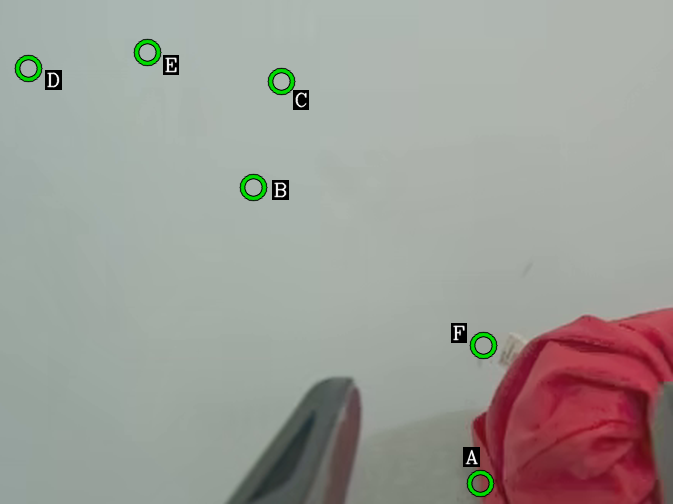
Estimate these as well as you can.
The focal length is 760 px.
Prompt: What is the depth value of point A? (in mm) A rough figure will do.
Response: 357 millimetres.

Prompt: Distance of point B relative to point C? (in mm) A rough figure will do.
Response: 86 millimetres.

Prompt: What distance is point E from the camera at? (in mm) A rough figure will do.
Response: 614 millimetres.

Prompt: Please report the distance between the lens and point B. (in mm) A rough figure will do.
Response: 646 millimetres.

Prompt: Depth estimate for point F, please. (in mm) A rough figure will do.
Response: 695 millimetres.

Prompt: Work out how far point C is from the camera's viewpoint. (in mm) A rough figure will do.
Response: 620 millimetres.

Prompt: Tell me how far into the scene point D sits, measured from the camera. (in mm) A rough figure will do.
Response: 617 millimetres.

